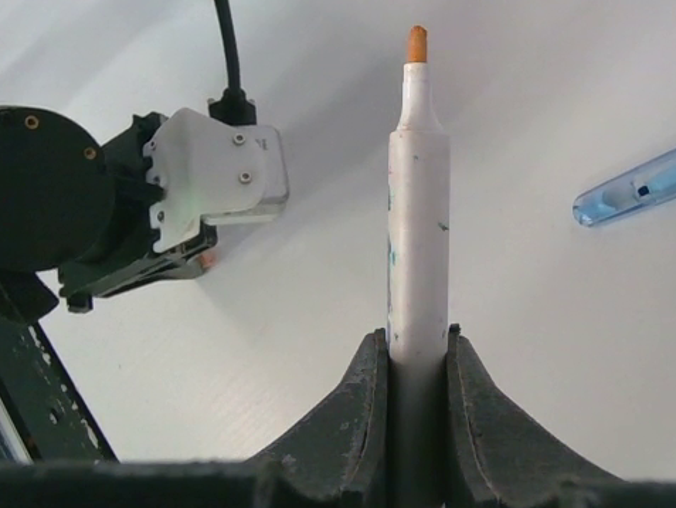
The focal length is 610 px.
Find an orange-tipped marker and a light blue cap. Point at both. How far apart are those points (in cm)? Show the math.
Orange-tipped marker: at (418, 206), depth ≈ 11.8 cm
Light blue cap: at (672, 170), depth ≈ 34.5 cm
Gap in the image plane ≈ 14.8 cm
Depth gap = 34.5 − 11.8 = 22.7 cm
Distance = √(gap in the image plane² + depth gap²) = √(14.8² + 22.7²) = 27.1 cm
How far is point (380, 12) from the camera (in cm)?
44.8
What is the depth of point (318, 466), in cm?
7.5
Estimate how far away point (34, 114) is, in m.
0.209
